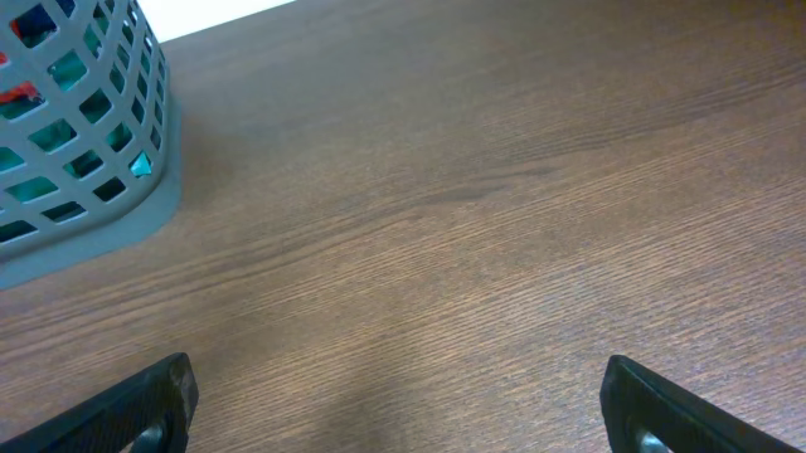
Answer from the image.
Q: State the distance between the gripper fingertips and the basket @ 88,115.
(1) 0.07 meters (2) 0.25 meters (3) 0.13 meters (4) 0.48 meters
A: (2)
